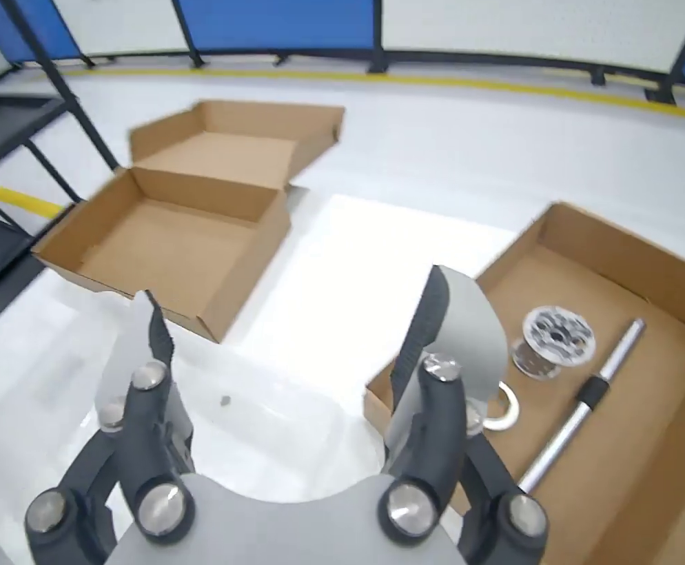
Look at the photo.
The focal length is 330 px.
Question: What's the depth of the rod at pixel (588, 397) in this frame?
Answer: 12.3 in

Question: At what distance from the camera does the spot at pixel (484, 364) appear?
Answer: 3.5 in

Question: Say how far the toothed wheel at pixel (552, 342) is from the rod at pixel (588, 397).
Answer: 2.4 in

